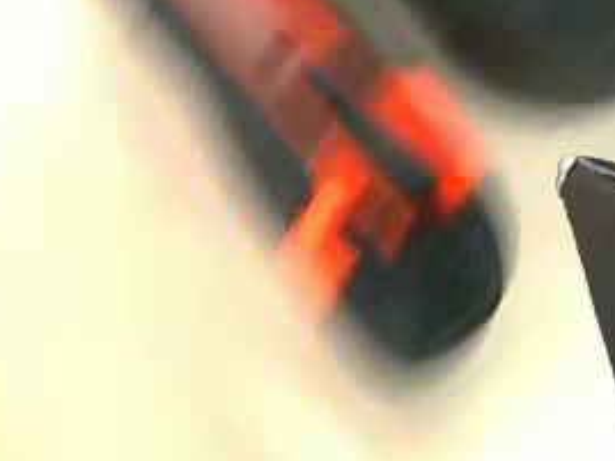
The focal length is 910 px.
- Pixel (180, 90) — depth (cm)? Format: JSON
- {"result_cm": 16.4}
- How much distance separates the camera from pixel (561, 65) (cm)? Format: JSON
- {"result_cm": 16.9}
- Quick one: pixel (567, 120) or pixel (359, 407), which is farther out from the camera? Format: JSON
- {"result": "pixel (567, 120)"}
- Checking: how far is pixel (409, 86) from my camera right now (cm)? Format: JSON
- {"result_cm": 15.3}
